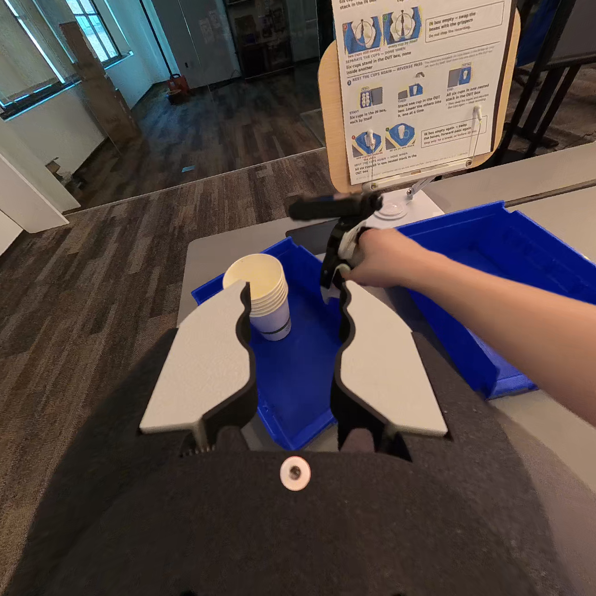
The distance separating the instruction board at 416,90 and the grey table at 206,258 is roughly 55 centimeters.
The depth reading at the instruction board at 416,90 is 43 centimeters.
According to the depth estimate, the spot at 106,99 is 381 centimeters from the camera.
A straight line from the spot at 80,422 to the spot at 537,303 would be 166 centimeters long.
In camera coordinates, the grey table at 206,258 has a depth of 65 centimeters.
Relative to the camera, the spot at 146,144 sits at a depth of 386 centimeters.
